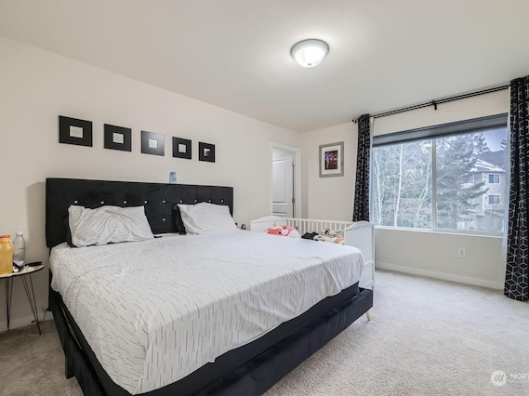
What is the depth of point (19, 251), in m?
2.062
